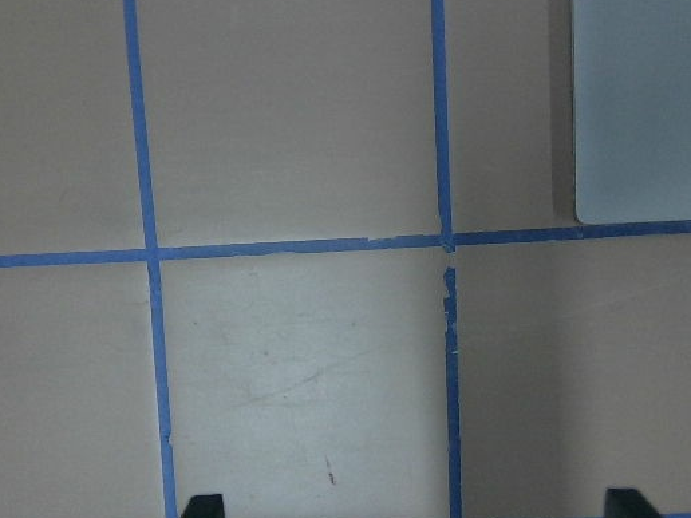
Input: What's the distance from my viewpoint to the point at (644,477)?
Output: 19.3 inches
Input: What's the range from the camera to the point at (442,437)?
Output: 19.6 inches
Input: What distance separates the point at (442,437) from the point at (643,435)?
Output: 6.4 inches
